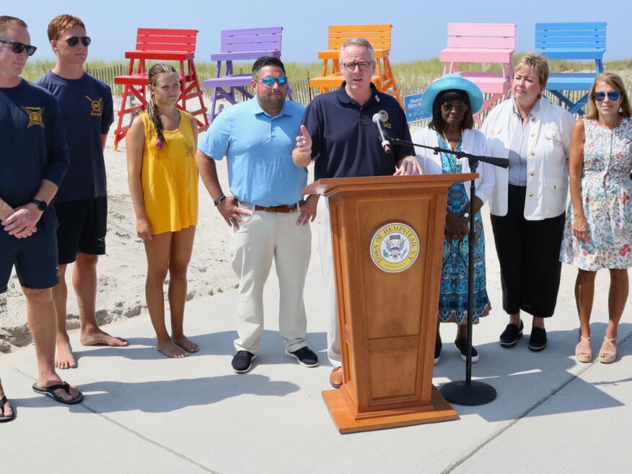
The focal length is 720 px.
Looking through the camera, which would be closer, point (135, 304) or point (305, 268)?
point (305, 268)

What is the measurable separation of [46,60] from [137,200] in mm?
25308

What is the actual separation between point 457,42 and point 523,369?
757 cm

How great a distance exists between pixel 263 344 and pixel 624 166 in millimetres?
2674

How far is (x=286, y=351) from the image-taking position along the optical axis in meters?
4.87

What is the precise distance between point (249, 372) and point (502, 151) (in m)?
2.11

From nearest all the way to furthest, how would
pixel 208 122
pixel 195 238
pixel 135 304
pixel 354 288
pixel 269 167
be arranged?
1. pixel 354 288
2. pixel 269 167
3. pixel 135 304
4. pixel 195 238
5. pixel 208 122

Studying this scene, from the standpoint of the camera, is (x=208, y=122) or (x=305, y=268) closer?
(x=305, y=268)

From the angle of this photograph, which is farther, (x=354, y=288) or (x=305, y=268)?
(x=305, y=268)

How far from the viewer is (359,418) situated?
12.3 ft

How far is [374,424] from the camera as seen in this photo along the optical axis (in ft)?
12.2

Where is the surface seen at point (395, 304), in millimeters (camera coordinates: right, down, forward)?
(403, 346, 3685)

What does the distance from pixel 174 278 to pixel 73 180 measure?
91cm

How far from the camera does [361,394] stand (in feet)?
12.3

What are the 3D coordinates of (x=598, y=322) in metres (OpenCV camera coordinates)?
(2.13, 0.65, 5.37)

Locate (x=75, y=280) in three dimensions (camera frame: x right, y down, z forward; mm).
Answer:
(-1633, 293, 5039)

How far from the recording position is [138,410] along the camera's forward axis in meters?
4.03

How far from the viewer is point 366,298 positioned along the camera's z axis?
3.64m

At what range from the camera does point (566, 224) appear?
461 centimetres

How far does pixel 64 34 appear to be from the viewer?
15.0 ft

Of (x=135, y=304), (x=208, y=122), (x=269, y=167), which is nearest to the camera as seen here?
(x=269, y=167)

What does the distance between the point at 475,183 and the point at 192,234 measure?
1886mm

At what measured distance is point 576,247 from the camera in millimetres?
4534
